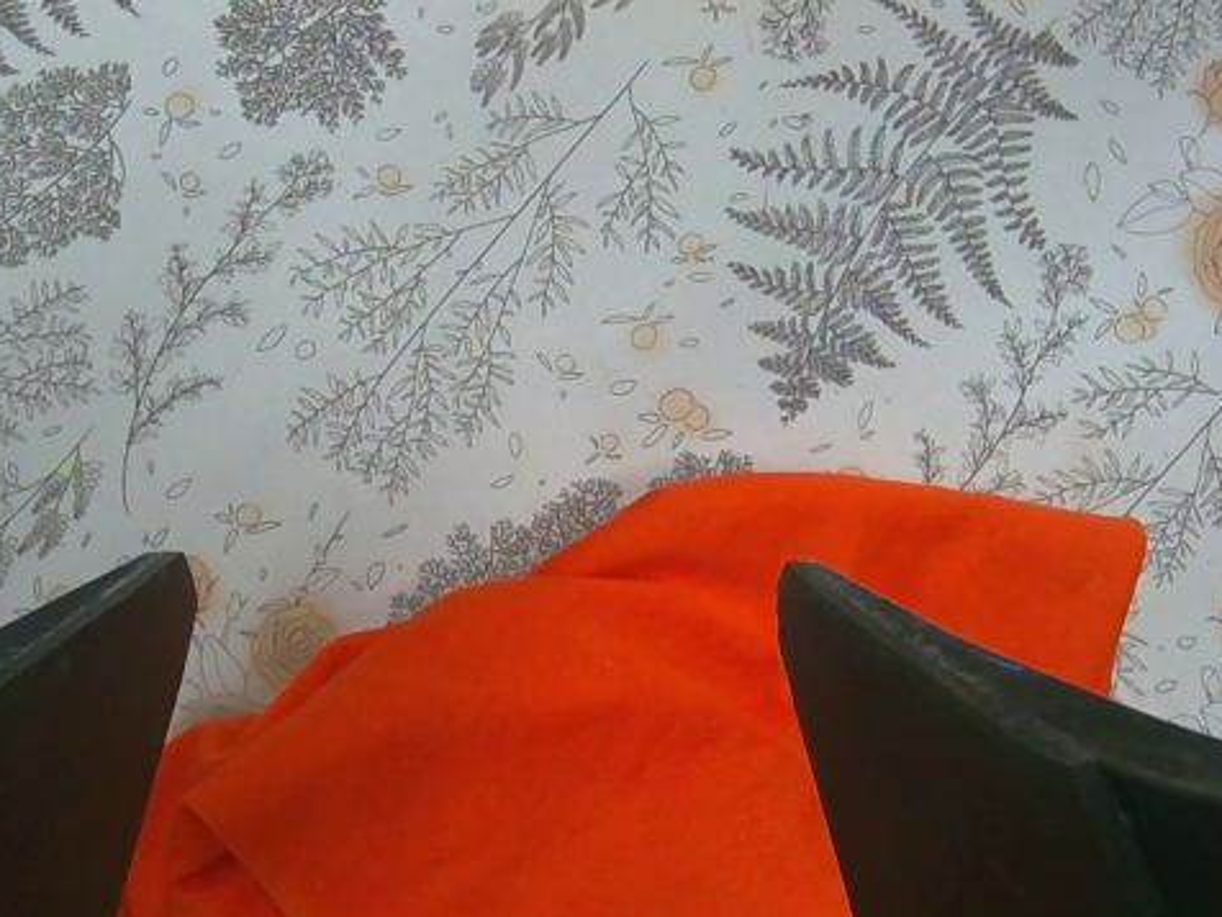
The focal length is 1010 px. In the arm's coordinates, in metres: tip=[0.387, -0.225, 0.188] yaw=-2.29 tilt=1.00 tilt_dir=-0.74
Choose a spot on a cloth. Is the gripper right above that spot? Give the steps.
Cloth: at (519, 828)
Where the gripper would land: (475, 579)
Offset right in the image ≈ 0.011 m
Offset up in the image ≈ -0.065 m
Image right, in the arm's axes = (cos(yaw), sin(yaw)) = (cos(-2.29), sin(-2.29)) = (-0.659, -0.752)
Image up, in the arm's axes = (-sin(yaw), cos(yaw)) = (0.752, -0.659)
Move = offset right × image right + offset up × image up = 0.011 × (-0.659, -0.752) + (-0.065) × (0.752, -0.659) = (-0.056, 0.035) m
New position = tip + move = (0.387, -0.225) + (-0.056, 0.035) = (0.331, -0.190) m
Distance to move = √((-0.056)² + 0.035²) = 0.066 m
Lined up (within 0.02 m)? 0.066 ≥ 0.02, so no
